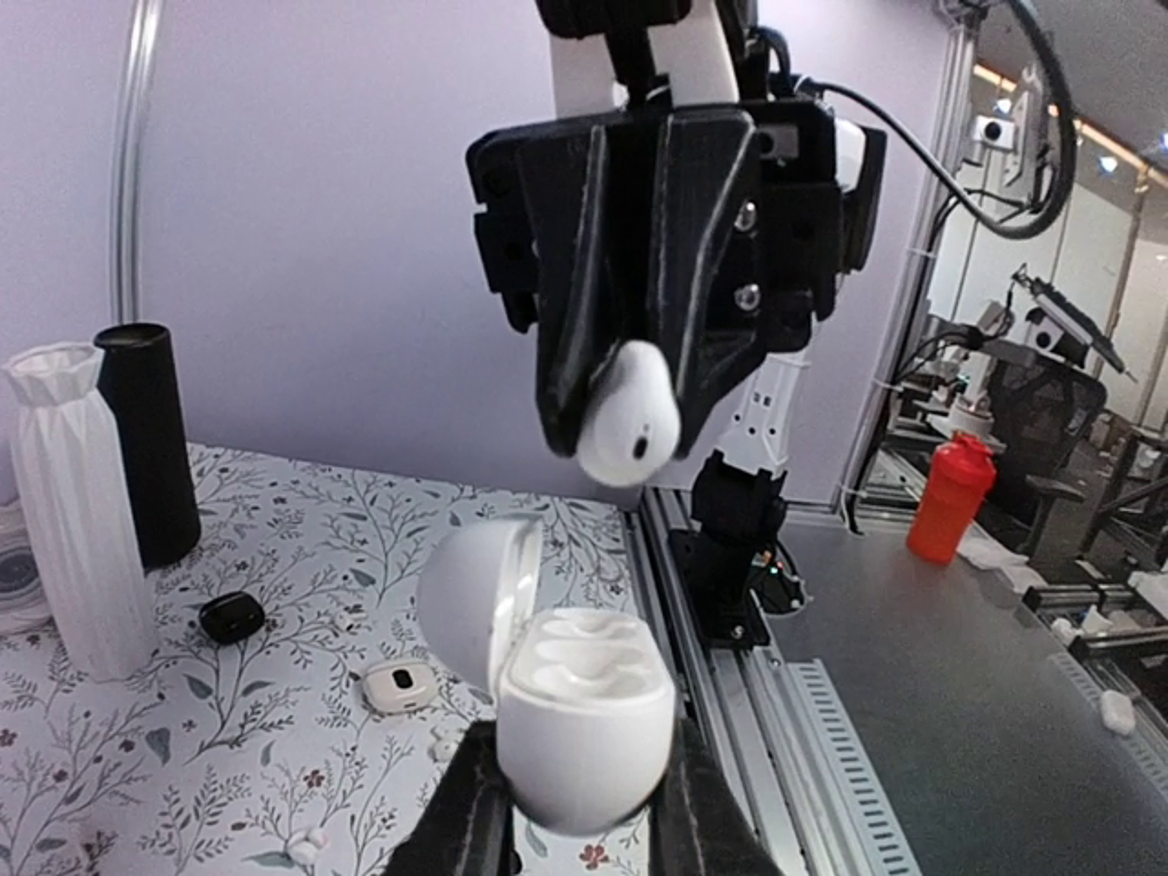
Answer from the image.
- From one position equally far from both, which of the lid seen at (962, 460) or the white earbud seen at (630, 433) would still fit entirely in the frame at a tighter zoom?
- the white earbud
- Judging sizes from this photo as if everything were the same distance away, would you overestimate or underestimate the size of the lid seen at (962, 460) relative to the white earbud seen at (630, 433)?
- underestimate
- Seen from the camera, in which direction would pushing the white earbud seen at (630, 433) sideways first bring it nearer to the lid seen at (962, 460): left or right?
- right
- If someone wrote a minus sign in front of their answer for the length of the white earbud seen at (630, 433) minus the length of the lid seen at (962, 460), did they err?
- no
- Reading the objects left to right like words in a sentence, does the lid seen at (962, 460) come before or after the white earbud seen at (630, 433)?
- after
